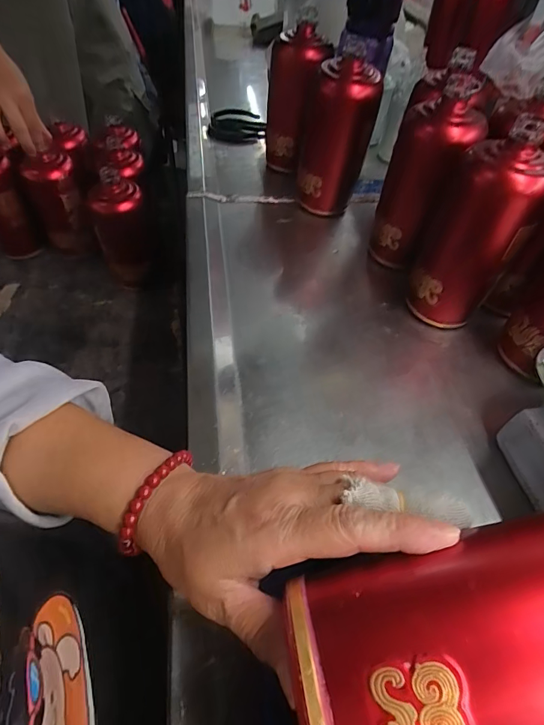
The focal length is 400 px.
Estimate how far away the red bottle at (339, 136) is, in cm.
50.1
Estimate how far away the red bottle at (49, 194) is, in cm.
67.5
